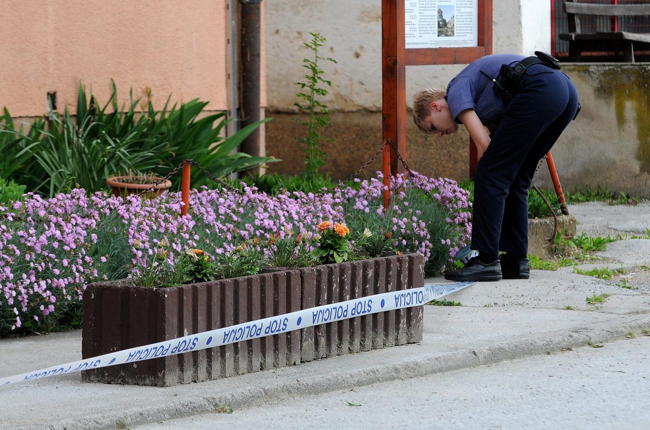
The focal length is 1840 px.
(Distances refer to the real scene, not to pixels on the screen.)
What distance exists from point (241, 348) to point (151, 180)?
5437 millimetres

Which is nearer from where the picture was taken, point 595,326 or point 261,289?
point 261,289

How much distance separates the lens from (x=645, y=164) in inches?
778

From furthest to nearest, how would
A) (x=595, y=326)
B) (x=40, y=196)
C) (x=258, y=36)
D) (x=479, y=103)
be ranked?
(x=258, y=36), (x=40, y=196), (x=479, y=103), (x=595, y=326)

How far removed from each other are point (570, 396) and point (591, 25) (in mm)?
19596

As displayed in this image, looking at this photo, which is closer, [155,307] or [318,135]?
[155,307]

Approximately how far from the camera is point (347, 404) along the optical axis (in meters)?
7.48

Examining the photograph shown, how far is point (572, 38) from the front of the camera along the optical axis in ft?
71.0

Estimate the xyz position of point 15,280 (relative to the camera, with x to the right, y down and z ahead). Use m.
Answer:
(-1.56, 0.33, 9.27)

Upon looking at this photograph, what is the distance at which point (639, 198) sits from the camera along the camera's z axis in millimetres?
19844

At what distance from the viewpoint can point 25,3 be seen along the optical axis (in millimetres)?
14086

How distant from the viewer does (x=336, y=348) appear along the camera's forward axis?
28.2 ft

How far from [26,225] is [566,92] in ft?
11.1

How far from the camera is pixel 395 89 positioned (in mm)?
13305

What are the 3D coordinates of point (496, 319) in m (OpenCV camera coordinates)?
(0.94, 0.57, 10.07)

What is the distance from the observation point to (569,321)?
32.5 feet

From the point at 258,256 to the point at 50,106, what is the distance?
6.50m

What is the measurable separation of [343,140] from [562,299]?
9982 mm

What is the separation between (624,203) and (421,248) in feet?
25.6

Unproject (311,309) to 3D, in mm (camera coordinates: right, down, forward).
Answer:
(-63, 427, 8289)

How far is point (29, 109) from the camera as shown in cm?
1426

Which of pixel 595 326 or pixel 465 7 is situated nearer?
pixel 595 326

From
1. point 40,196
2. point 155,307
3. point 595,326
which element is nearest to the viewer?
point 155,307
